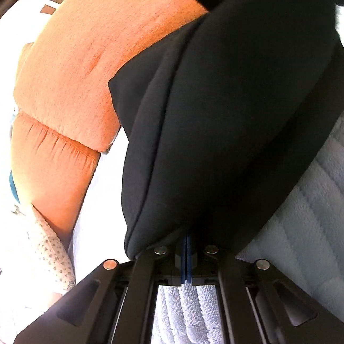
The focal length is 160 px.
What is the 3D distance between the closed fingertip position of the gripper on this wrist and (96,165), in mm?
465

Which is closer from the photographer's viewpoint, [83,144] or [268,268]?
[268,268]

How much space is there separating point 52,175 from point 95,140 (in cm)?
21.4

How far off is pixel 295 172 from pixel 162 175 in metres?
0.09

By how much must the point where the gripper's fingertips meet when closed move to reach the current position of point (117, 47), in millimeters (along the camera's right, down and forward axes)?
(-140, -320, 140)

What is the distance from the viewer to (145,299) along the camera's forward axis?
45 mm

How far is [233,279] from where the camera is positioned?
54 mm

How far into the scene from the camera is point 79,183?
1.620ft

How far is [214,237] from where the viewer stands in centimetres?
10.0

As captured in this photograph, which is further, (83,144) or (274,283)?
(83,144)

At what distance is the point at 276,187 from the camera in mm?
90

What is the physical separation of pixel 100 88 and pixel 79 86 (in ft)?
0.20

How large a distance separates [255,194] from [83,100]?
426mm

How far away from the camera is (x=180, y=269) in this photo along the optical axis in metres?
0.07

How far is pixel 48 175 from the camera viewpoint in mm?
443

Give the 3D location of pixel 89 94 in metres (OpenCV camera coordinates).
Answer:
(-0.210, -0.193, 0.334)

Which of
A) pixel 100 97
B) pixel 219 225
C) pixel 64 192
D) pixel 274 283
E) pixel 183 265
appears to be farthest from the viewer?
pixel 64 192

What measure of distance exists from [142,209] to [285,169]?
9.2 centimetres

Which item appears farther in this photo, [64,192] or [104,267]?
[64,192]

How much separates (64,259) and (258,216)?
622 mm

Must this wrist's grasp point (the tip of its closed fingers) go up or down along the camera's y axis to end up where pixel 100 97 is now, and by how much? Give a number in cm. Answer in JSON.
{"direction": "up", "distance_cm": 22.5}

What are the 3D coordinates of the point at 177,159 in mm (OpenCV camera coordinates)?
(3, -5, 71)

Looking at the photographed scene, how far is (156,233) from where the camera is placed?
0.283ft

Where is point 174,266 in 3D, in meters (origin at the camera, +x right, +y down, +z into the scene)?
(0.000, 0.047, 0.071)

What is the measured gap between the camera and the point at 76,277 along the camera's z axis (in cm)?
42.5

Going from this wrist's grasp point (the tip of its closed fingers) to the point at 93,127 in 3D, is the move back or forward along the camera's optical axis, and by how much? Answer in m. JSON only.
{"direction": "forward", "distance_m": 0.273}

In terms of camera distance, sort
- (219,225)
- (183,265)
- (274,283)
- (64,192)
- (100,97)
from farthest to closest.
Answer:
1. (64,192)
2. (100,97)
3. (219,225)
4. (183,265)
5. (274,283)
